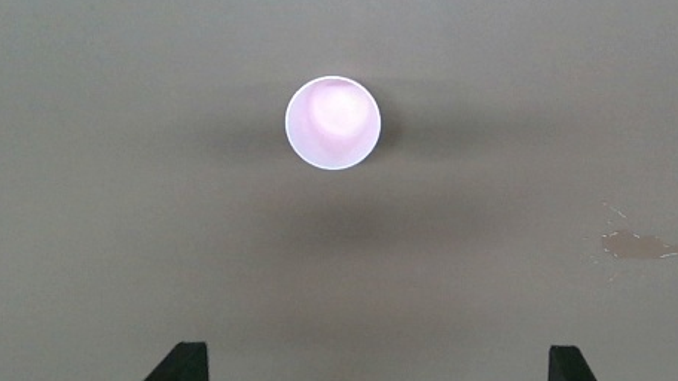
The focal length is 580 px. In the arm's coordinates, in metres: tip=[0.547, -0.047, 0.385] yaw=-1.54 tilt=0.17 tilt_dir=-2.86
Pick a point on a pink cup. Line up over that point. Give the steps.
Pink cup: pixel (332, 118)
Spot straight below the gripper: (388, 101)
Error right in the picture ≈ -0.052 m
Error up in the picture ≈ -0.012 m
Picture right, in the arm's axes = (cos(yaw), sin(yaw)) = (cos(-1.54), sin(-1.54)) = (0.031, -1.000)
Picture up, in the arm's axes = (-sin(yaw), cos(yaw)) = (1.000, 0.031)
Move = error right × picture right + error up × picture up = -0.052 × (0.031, -1.000) + (-0.012) × (1.000, 0.031) = (-0.014, 0.052) m
Goal = tip + move = (0.547, -0.047) + (-0.014, 0.052) = (0.533, 0.005) m
Length of the move = √((-0.014)² + 0.052²) = 0.054 m
Lined up already (within 0.02 m)? 0.054 ≥ 0.02, so no
